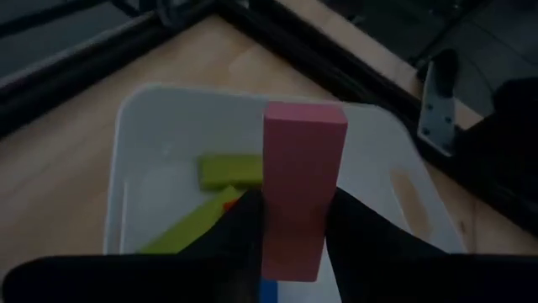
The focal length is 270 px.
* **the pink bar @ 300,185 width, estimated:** 2.4 centimetres.
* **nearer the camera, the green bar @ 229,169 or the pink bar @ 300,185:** The pink bar.
